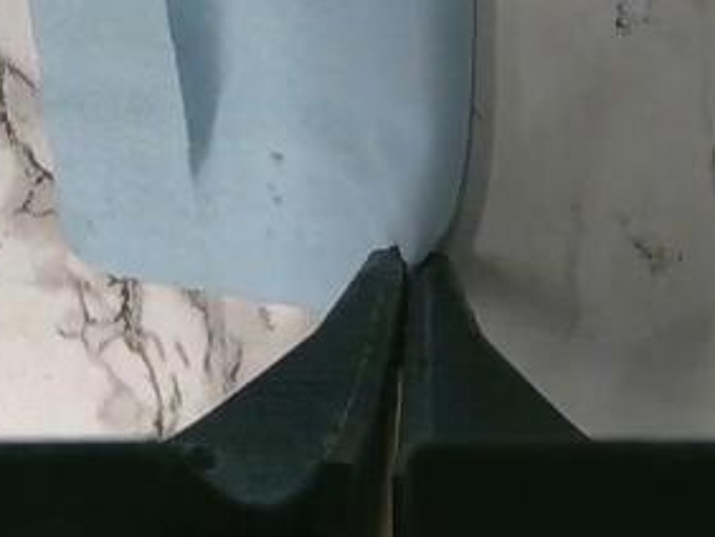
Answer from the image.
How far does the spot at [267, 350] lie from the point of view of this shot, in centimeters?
about 17.6 cm

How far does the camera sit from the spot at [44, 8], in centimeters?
about 16.3 cm

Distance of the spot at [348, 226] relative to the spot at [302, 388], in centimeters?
about 6.1 cm

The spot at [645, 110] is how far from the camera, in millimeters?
about 131 mm

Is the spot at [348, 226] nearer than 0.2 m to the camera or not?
yep

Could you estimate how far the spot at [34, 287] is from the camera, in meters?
about 0.192 m

